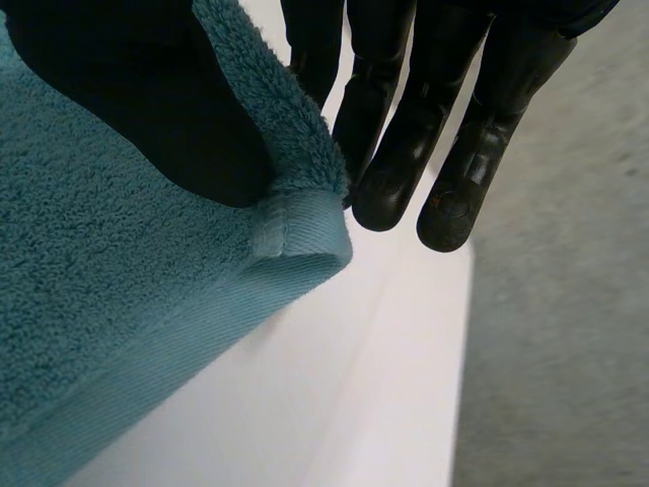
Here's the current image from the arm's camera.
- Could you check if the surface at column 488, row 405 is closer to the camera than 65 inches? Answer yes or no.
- yes
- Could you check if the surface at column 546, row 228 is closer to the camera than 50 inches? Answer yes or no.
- yes
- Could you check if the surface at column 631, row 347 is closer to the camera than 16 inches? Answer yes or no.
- no
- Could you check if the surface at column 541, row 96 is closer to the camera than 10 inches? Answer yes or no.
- no
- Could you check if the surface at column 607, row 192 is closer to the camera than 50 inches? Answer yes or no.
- yes
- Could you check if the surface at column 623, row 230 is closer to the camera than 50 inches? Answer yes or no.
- yes
